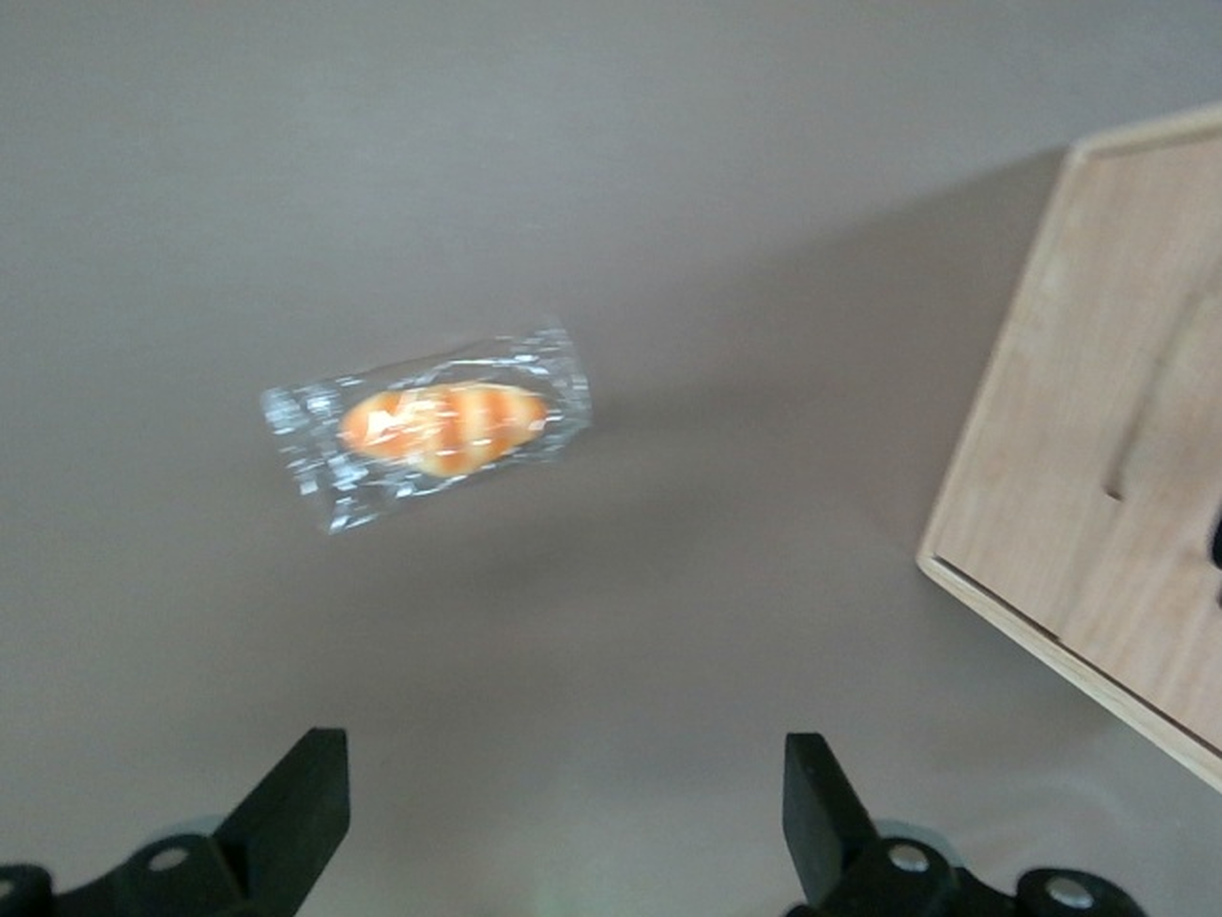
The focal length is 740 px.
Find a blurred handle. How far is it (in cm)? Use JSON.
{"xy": [1133, 432], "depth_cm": 41.8}
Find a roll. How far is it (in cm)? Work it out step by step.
Location: (445, 425)
Edges: (345, 443), (546, 420)
Span in the image = √((546 − 345)² + (443 − 420)²) = 202 px
Actual span ≈ 12.7 cm
Depth = focal length × actual span / span in the image = 740 × 12.7 / 202 = 46.5 cm
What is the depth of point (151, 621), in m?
0.487
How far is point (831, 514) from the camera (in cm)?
55.2
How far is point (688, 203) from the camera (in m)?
0.475
